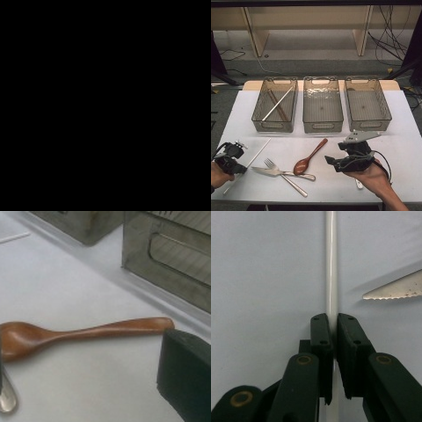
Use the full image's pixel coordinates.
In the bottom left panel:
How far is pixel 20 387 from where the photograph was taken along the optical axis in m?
0.219

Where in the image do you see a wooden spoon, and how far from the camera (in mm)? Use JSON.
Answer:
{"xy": [71, 337], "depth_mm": 238}

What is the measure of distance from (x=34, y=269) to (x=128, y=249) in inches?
4.37

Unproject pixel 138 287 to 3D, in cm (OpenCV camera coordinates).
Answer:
(3.2, -3.0, 28.5)

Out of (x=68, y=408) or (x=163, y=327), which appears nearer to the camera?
(x=68, y=408)

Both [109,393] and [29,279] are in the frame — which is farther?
[29,279]

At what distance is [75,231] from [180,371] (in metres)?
0.267

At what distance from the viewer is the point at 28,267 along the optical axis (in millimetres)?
308

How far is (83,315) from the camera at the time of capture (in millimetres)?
265

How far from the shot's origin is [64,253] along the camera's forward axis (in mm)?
320

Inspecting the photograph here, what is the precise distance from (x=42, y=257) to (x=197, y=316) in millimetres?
184

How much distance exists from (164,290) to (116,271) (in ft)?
0.183

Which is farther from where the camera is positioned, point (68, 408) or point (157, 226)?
point (157, 226)

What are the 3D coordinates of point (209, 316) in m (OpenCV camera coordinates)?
(0.093, 0.000, 0.263)

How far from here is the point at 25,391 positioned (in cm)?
21.7

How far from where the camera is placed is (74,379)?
22.5cm

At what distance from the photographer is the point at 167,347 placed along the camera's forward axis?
0.318ft

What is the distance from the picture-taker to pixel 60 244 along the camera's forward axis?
1.086 feet
